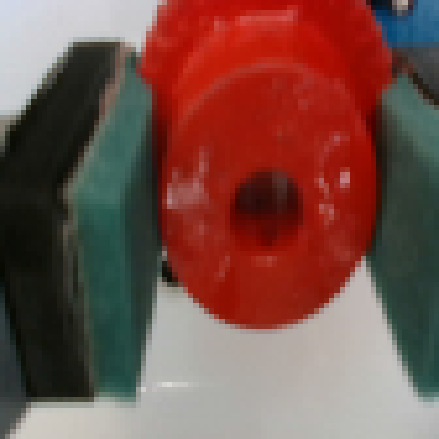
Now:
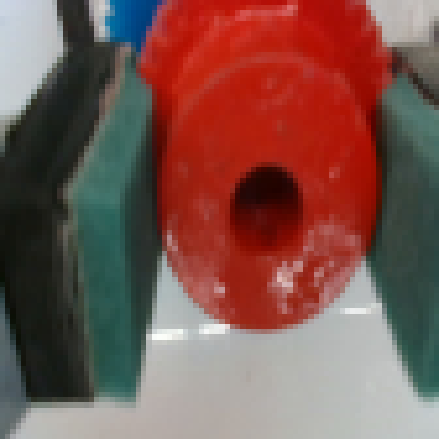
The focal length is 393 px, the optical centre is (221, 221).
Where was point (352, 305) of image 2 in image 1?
[373, 309]
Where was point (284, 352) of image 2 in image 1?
[316, 354]
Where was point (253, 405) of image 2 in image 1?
[289, 402]
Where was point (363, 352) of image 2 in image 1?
[382, 348]
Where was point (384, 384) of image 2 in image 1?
[400, 374]
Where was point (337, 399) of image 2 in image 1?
[360, 391]
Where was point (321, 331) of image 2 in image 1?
[347, 334]
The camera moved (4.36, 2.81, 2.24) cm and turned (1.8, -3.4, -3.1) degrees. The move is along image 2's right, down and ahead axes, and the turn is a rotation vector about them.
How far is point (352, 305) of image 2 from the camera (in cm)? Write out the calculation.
Same point in image 1: (373, 309)
Lens distortion: too large to triangulate
Estimated depth ≈ 27.4 cm
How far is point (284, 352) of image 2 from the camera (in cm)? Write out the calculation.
Same point in image 1: (316, 354)
Lens distortion: too large to triangulate
Estimated depth ≈ 28.0 cm
